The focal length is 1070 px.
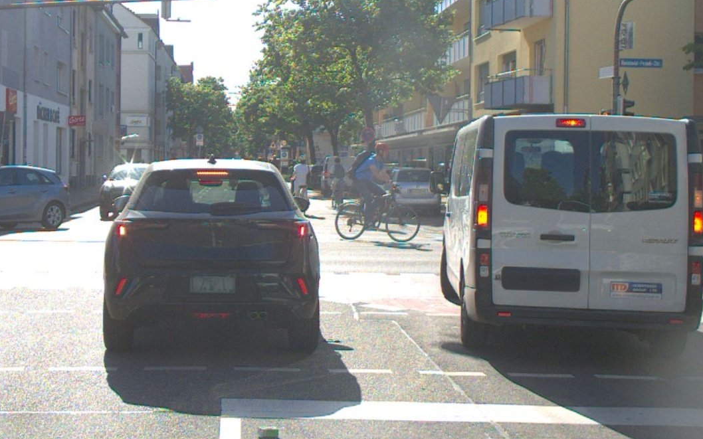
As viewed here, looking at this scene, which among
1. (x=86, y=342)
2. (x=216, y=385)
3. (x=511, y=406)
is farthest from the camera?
(x=86, y=342)

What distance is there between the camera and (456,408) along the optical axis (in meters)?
7.06

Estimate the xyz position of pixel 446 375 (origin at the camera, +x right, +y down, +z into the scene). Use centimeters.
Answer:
(69, 109, 807)

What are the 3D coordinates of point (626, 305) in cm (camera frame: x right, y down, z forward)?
(215, 64, 871)

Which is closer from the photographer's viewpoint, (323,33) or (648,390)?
(648,390)

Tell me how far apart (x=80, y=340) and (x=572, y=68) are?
1154 inches

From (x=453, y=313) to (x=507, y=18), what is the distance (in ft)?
90.9

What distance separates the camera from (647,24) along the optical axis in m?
36.4

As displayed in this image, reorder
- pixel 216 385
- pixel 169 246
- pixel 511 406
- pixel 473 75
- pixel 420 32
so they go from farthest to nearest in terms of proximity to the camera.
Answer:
pixel 473 75 > pixel 420 32 > pixel 169 246 > pixel 216 385 > pixel 511 406

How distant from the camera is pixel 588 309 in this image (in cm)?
863

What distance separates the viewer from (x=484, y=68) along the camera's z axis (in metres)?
47.3

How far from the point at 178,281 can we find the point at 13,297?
4607 mm

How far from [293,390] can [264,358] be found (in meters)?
0.82

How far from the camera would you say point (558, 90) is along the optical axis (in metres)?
36.2

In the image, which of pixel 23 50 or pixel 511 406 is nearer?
pixel 511 406

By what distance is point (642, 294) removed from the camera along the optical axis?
343 inches

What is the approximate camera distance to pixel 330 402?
7050mm

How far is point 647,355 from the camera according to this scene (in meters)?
8.93

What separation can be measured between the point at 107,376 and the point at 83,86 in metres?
50.0

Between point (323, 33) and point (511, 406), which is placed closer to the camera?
point (511, 406)

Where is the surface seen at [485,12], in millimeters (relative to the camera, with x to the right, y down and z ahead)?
(4898, -7247, 39698)

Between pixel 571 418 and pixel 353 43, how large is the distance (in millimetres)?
35443

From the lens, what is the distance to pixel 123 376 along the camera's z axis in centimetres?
783
